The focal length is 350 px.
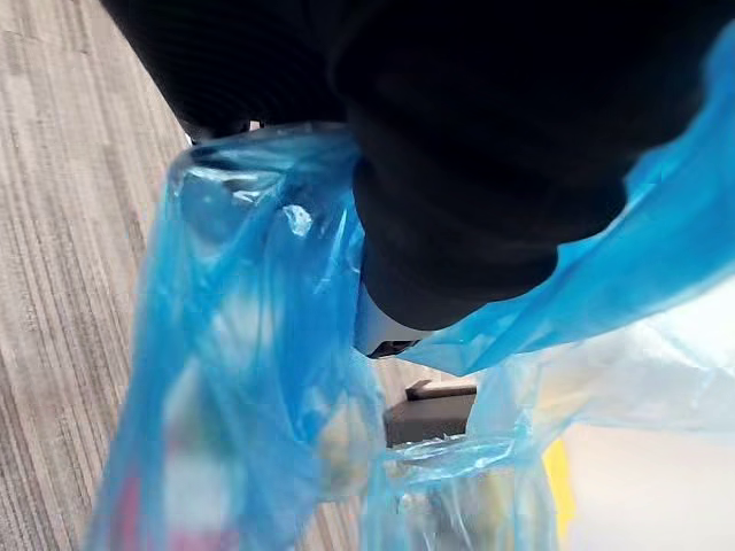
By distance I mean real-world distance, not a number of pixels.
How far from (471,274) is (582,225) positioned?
2.1cm

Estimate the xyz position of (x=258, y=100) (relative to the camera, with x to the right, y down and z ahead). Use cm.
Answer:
(-2.4, -3.8, 7.1)

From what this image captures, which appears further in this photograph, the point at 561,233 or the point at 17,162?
the point at 17,162

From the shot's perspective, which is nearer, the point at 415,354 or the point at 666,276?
the point at 666,276

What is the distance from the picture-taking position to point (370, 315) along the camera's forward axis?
11.4cm

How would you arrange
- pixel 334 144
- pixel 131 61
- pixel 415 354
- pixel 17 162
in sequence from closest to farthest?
1. pixel 334 144
2. pixel 415 354
3. pixel 17 162
4. pixel 131 61

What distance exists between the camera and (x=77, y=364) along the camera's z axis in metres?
0.479

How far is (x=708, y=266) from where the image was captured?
0.102 m

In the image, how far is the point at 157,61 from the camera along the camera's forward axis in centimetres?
6.3

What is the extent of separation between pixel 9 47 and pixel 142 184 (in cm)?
24.1

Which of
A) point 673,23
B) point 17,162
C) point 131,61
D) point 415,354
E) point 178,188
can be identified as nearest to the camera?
point 673,23

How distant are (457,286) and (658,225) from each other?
0.112 m

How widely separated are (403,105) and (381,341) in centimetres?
8.8

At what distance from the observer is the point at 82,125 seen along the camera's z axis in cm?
53.7

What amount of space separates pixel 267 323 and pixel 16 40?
692 mm

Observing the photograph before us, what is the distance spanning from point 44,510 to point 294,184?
1.928 ft

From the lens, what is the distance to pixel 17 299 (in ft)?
1.464

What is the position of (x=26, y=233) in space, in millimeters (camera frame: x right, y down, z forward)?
(-470, -70, 465)

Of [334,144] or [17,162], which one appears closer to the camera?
[334,144]

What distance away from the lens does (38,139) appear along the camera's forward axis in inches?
19.41

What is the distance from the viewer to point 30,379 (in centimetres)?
44.1

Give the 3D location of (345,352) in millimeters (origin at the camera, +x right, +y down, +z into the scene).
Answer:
(-14, 30, 155)

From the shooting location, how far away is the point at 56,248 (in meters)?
0.487
